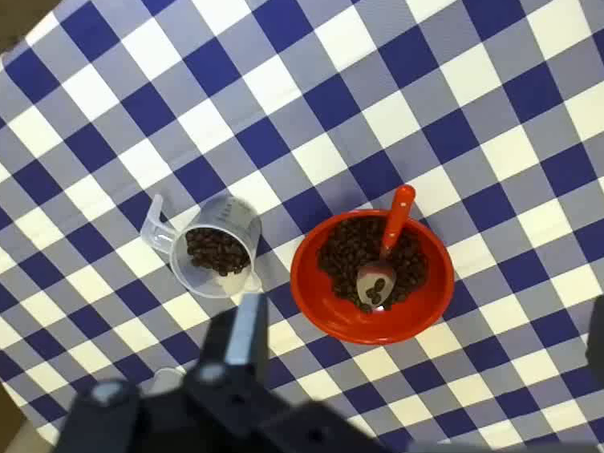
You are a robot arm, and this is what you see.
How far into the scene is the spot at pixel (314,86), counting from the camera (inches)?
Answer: Approximately 21.9 in.
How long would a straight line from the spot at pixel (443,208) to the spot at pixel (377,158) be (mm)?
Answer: Close to 87 mm.
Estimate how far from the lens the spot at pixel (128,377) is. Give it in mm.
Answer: Somewhere near 773 mm.
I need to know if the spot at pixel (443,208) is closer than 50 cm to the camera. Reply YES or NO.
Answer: NO
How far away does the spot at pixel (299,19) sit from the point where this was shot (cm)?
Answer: About 53.0 cm from the camera.
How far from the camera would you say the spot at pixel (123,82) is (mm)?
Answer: 580 mm or so.
